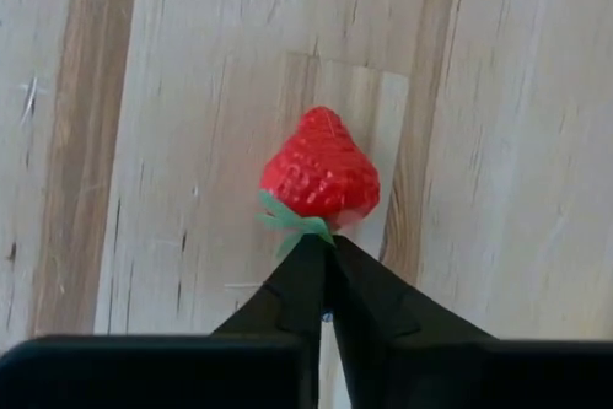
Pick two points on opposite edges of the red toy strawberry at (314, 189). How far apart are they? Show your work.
Physical size ~ 2.7 cm
Edge pixels: (283, 145), (342, 228)
Size in pixels = sqrt((342 - 283)**2 + (228 - 145)**2) = 102 px
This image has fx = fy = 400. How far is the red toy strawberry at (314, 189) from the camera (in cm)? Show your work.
Distance from the camera = focal length * physical size / size in pixels = 400 * 2.7 / 102 = 10.6 cm
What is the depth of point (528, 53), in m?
0.14
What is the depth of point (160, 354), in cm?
3.5
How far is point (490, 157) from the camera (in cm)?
13.6
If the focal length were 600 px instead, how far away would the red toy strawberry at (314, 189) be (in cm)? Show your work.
Distance from the camera = focal length * physical size / size in pixels = 600 * 2.7 / 102 = 15.9 cm
